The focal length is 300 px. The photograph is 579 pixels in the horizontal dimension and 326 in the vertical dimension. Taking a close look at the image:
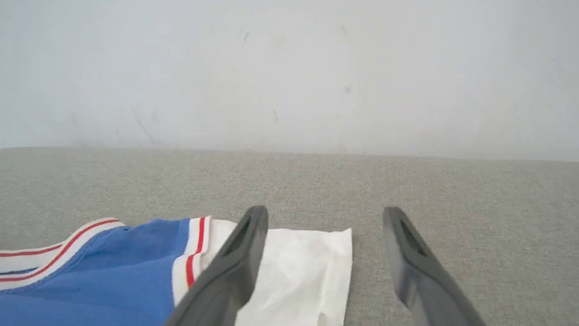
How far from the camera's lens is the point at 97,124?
64.3cm

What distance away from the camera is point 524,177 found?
32.4 cm

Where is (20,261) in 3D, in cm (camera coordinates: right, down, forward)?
(-22.7, 8.3, 27.2)

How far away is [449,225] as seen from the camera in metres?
0.261

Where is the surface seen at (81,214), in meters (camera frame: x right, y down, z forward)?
(-0.205, 0.052, 0.322)

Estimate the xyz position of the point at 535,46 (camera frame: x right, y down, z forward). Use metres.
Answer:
(0.344, -0.165, 0.390)

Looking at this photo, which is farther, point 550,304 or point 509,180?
point 509,180

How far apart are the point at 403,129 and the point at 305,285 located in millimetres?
377

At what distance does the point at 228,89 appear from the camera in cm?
53.7

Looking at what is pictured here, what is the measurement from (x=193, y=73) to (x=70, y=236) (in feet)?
1.087

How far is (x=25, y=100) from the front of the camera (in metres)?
0.646

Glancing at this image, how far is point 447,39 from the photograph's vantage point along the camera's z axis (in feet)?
1.360

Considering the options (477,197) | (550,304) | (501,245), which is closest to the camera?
(550,304)

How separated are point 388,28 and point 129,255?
41.3cm

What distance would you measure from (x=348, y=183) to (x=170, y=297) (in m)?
0.202

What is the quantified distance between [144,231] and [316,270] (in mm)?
147

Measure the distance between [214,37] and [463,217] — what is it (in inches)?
16.95

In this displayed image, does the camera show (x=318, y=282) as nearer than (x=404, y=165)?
Yes

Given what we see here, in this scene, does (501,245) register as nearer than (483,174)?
Yes

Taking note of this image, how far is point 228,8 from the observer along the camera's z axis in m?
0.462

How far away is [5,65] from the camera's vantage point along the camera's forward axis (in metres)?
0.606

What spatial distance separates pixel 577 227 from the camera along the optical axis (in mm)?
246

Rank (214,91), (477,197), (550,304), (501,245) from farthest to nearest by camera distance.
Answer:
(214,91) > (477,197) > (501,245) > (550,304)
